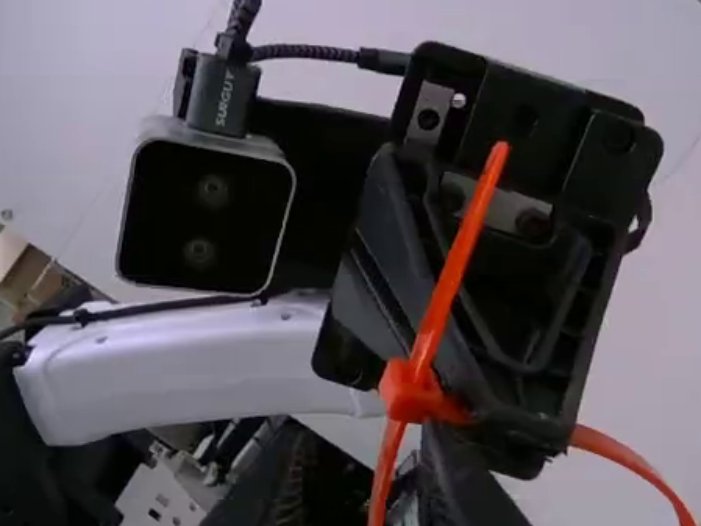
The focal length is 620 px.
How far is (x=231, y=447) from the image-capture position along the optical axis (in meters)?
1.821

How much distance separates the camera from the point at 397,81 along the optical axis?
771 millimetres

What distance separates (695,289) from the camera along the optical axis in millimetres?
614

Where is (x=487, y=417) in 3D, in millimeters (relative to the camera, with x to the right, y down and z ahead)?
(21, 24, 94)

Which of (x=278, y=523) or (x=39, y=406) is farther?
(x=39, y=406)

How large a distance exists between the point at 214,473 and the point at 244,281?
1769 mm

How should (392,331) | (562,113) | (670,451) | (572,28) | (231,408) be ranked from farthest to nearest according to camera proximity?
(572,28), (670,451), (231,408), (562,113), (392,331)

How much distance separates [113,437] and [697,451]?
0.446 meters

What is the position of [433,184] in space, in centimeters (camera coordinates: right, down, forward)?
(1.9, -1.8, 14.1)

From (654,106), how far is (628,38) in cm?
9.5

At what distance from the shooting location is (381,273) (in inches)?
5.45

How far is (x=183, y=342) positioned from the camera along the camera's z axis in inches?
11.40

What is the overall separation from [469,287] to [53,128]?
2.613ft

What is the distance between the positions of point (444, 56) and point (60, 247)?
2.616 feet

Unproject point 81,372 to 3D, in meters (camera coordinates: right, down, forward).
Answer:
(-0.129, 0.052, 0.299)

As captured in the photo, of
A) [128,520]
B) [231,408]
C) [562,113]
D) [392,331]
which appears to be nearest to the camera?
[392,331]

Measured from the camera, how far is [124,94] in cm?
78.5

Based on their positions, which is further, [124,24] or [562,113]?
[124,24]

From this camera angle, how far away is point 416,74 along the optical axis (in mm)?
160

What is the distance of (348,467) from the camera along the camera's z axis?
1782mm

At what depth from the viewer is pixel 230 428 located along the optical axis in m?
1.821

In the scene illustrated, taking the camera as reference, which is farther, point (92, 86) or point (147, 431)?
point (92, 86)

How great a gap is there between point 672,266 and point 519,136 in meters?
0.606
